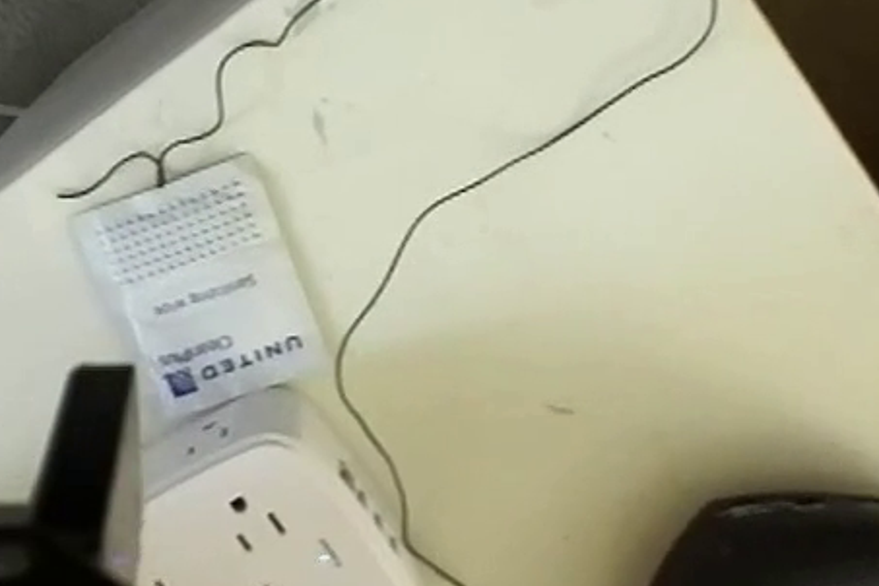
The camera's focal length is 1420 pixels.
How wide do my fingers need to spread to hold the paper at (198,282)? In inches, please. Approximately 2.4 inches.
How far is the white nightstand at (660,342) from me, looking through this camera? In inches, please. Roughly 19.0 inches from the viewpoint.
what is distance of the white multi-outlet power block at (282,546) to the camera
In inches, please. It's 18.3 inches away.
